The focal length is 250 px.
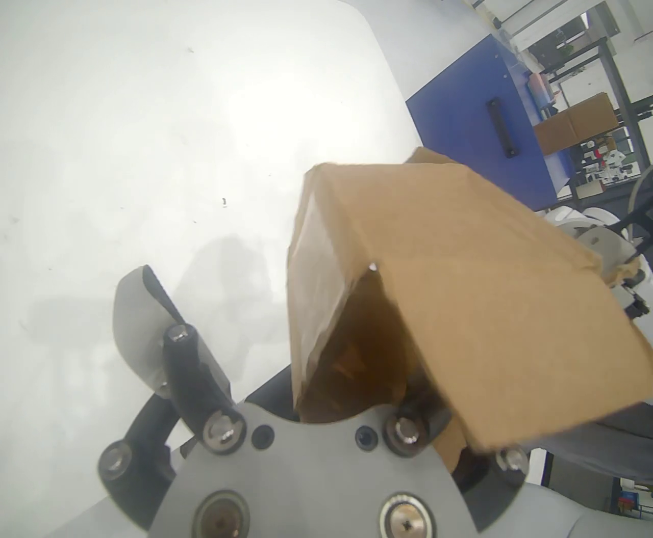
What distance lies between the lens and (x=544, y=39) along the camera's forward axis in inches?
159.33

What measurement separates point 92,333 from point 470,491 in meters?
0.274

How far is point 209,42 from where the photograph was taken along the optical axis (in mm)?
313

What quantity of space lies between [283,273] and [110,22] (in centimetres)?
35.8

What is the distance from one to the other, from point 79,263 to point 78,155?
0.343ft

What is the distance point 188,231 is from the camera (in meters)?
0.260

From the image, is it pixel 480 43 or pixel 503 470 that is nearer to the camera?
pixel 503 470

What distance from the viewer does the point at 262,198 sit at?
0.318 meters

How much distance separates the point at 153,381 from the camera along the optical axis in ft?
0.263

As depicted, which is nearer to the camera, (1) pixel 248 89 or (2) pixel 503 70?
(1) pixel 248 89

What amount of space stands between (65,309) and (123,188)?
122 mm

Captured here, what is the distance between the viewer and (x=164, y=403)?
0.083 meters

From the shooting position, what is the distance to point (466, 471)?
6.8 cm

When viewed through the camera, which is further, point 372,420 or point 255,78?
point 255,78

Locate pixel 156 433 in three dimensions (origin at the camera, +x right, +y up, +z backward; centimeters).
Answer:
(-5.2, -5.4, -7.6)

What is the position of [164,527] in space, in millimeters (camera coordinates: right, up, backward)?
(-31, -52, -44)

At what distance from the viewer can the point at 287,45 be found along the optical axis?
392mm

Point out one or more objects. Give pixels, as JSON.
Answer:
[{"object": "carton wall", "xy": [317, 286]}]
